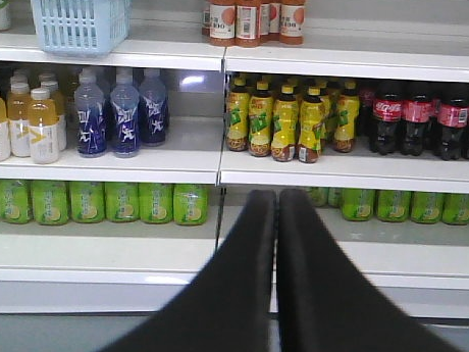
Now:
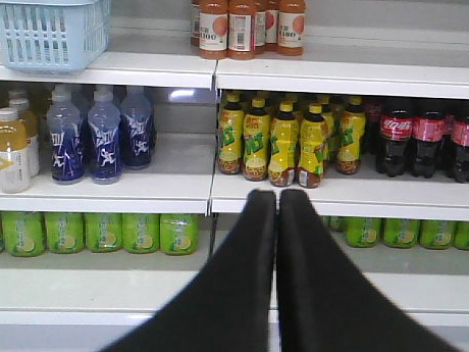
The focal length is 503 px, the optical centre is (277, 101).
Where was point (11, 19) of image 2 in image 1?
[47, 8]
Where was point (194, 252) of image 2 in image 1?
[204, 223]
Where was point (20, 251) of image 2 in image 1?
[48, 220]
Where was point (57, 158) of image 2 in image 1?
[83, 134]
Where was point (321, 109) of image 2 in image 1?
[319, 92]
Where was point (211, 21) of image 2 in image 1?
[220, 12]
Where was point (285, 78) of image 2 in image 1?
[286, 61]
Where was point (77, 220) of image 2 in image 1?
[99, 192]
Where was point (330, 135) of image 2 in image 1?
[328, 116]
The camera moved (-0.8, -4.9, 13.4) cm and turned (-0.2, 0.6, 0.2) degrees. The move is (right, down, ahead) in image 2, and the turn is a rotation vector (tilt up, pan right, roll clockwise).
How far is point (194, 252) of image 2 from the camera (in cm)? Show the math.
Same point in image 1: (204, 223)
Lens distortion: small
With the camera's turn undone = (204, 223) rotated by (0.2, -0.6, -0.2) degrees = (199, 222)
Parallax in y = 222 - 252 = -30 px
Pixels from centre = 222 - 101 = 121 px
Depth = (focal length × move down - pixels from centre × move ahead) / parallax = (503 × (-4.9) - 121 × 13.4) / (-30) = (-2464.7 - 1621.4) / (-30) = -4086.1 / (-30) = 136.2 cm
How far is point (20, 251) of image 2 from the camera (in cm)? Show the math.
Same point in image 1: (48, 220)
Lens distortion: small
With the camera's turn undone = (48, 220) rotated by (0.2, -0.6, -0.2) degrees = (42, 220)
Parallax in y = 220 - 251 = -31 px
Pixels from centre = 220 - 101 = 119 px
Depth = (focal length × move down - pixels from centre × move ahead) / parallax = (503 × (-4.9) - 119 × 13.4) / (-31) = (-2464.7 - 1594.6) / (-31) = -4059.3 / (-31) = 130.9 cm
